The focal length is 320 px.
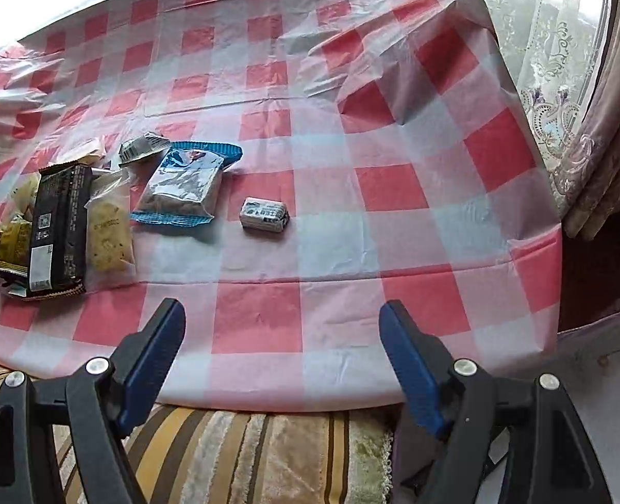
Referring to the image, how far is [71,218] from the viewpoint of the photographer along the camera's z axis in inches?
8.14

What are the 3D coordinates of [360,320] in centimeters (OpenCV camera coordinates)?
(3.2, 4.3, 19.8)

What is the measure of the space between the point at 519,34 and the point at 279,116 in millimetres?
762

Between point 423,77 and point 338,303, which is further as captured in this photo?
point 423,77

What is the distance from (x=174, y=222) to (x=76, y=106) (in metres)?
0.40

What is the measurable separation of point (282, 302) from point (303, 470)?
10.9 centimetres

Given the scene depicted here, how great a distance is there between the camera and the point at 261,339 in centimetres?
19.0

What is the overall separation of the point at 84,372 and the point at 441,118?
32.0 centimetres

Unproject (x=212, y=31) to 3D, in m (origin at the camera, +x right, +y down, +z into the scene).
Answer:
(-0.151, -0.350, 0.399)

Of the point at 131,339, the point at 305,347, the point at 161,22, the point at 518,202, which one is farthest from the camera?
the point at 161,22

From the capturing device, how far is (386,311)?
0.11m

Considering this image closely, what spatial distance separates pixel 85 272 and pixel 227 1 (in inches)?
18.90

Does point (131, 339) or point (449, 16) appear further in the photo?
point (449, 16)

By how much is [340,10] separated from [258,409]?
1.631ft

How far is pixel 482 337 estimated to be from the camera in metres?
0.19

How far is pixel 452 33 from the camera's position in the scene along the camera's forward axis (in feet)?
0.77

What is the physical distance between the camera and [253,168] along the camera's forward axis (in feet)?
0.93

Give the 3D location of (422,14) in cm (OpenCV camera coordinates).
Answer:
(12.8, -24.7, 25.3)

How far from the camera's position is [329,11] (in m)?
0.38

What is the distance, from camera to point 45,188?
0.21 meters

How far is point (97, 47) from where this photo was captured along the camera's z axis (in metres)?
0.40

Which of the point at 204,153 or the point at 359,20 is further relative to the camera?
the point at 359,20

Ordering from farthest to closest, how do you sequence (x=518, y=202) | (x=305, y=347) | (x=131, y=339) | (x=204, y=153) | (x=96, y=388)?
(x=204, y=153), (x=518, y=202), (x=305, y=347), (x=131, y=339), (x=96, y=388)
